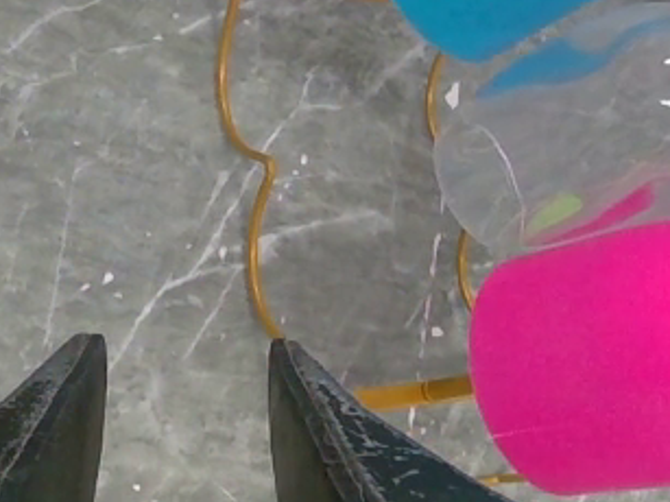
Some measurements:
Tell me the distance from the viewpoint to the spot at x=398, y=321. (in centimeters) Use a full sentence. The range from the camera to the spot at x=398, y=321 is 50.5 centimeters.
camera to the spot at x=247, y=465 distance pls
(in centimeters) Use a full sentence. In this image, the depth of the spot at x=247, y=465 is roughly 42.7 centimeters.
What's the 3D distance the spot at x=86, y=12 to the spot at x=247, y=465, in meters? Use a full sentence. The actual distance between the spot at x=86, y=12 and the spot at x=247, y=465 is close to 0.254 meters.
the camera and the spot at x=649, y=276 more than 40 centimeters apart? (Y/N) N
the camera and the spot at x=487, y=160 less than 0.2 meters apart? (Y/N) N
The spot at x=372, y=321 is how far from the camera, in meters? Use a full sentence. The spot at x=372, y=321 is at a depth of 0.495 meters.
